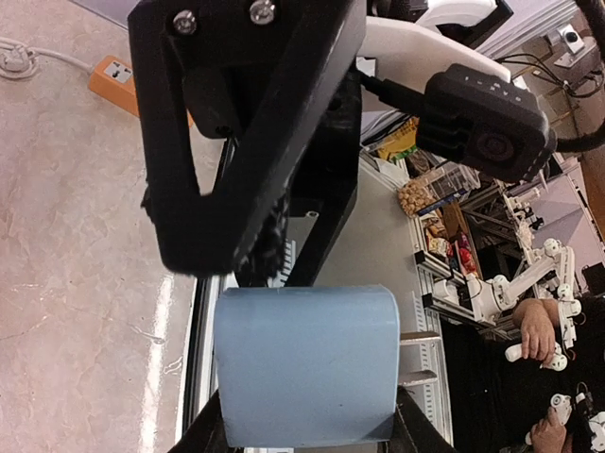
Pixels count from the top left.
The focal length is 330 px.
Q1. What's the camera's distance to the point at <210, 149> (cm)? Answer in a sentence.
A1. It's roughly 46.6 cm from the lens.

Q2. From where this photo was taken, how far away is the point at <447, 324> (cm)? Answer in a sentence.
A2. The camera is 82.5 cm from the point at <447, 324>.

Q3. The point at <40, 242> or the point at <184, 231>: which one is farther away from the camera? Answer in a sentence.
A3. I think the point at <40, 242>.

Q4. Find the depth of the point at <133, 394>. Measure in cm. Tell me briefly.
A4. 26.0 cm, roughly.

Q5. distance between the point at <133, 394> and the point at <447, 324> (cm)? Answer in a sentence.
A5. My estimate is 79.7 cm.

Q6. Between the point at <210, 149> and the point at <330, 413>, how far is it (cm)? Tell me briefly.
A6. Around 44.9 cm.

